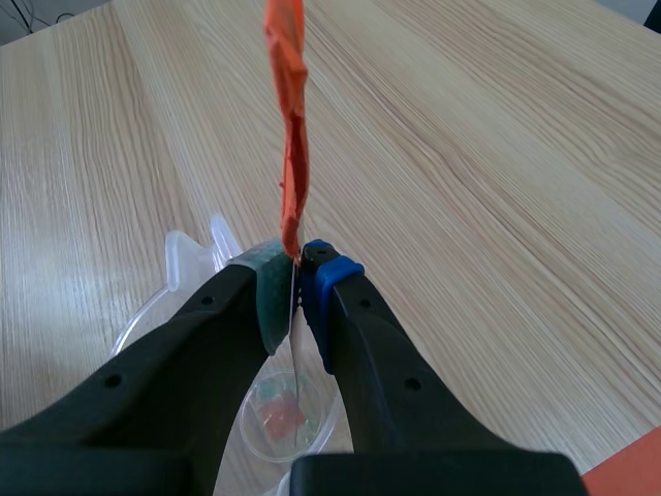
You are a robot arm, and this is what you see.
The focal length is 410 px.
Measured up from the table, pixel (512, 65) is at 0.0 in.
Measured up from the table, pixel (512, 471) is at 6.9 in.
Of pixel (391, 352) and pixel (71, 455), pixel (71, 455) is higher.
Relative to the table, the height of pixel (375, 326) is 6.0 in.
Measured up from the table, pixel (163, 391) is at 6.5 in.
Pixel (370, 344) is 6.1 in above the table.
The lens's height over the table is 9.0 in.
